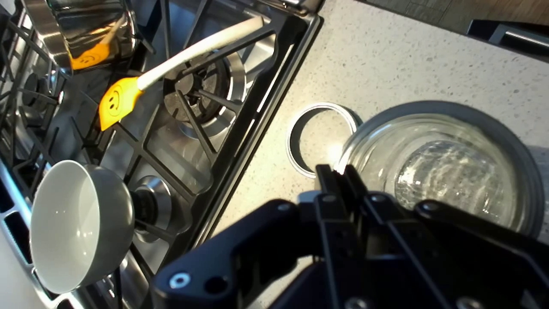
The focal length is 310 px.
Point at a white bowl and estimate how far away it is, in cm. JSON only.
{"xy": [118, 214], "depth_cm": 42.1}
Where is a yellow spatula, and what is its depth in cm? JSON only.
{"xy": [120, 103], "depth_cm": 48.5}
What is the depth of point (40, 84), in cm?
72.5
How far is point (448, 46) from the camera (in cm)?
30.5
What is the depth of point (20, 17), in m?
0.753
